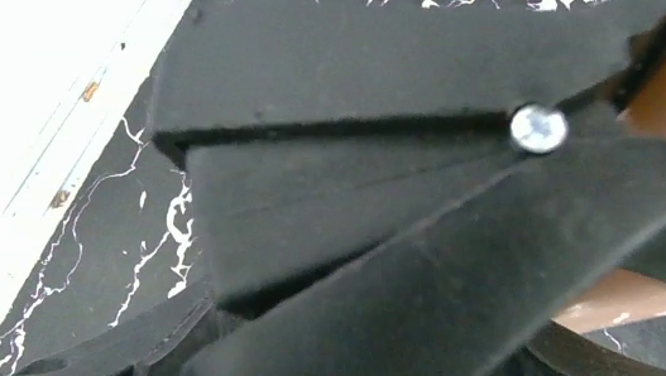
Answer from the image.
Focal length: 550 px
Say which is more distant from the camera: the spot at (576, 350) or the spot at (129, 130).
The spot at (129, 130)

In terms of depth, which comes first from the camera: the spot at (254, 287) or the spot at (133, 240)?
The spot at (254, 287)

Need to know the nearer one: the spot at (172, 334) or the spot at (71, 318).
The spot at (172, 334)

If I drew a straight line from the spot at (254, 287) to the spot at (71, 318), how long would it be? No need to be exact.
27 centimeters

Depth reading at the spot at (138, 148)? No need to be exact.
34 centimeters

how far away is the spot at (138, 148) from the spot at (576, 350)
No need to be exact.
30 centimeters

